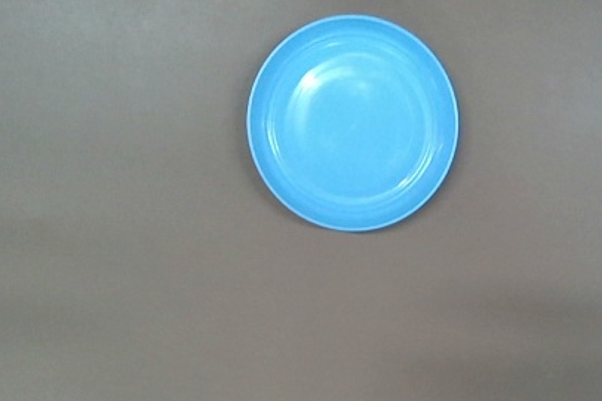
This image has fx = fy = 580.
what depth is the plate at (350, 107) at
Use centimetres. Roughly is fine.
55 cm.
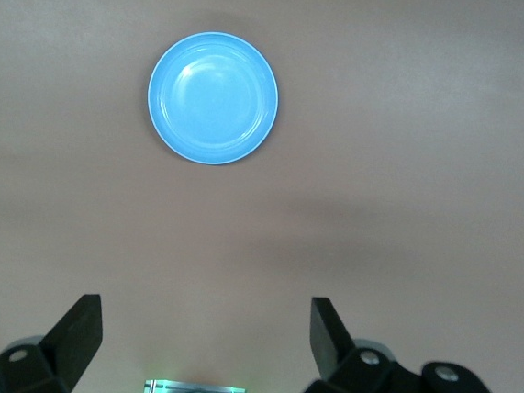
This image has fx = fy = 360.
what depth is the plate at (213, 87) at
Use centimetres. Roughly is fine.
56 cm.
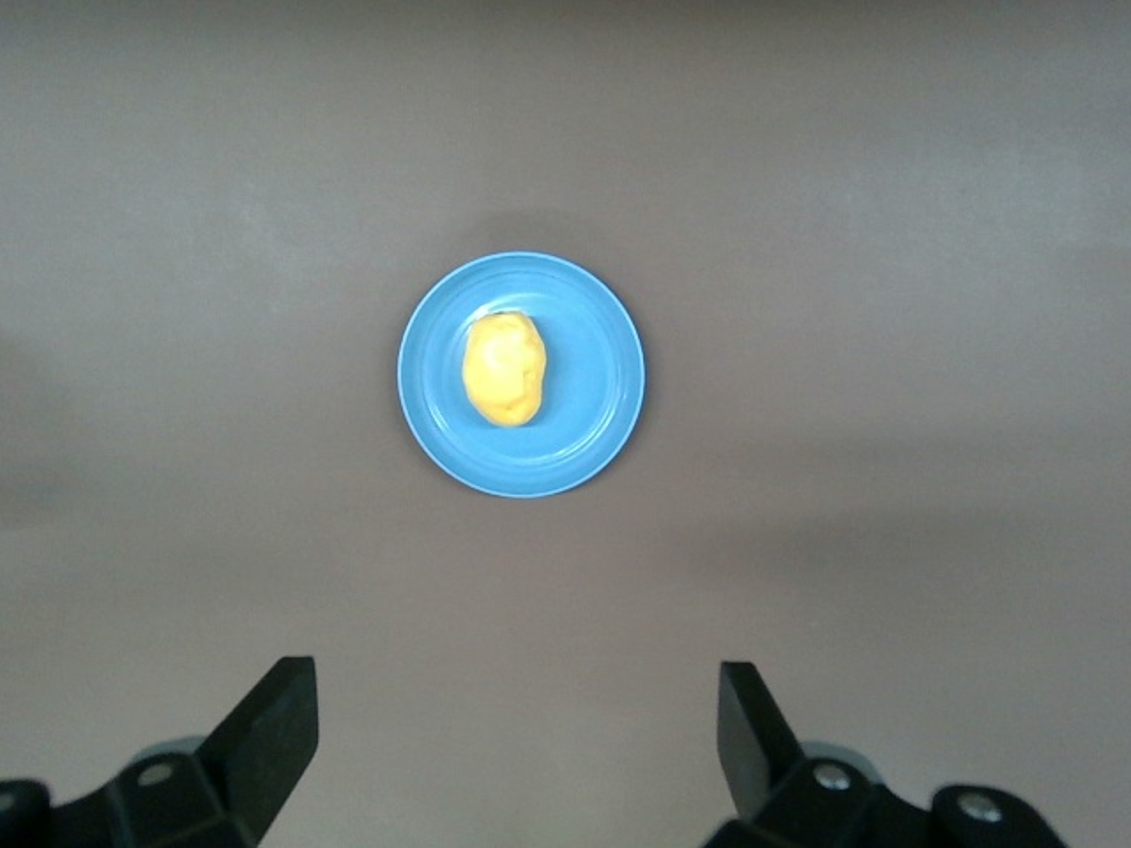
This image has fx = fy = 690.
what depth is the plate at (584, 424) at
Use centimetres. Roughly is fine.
58 cm.
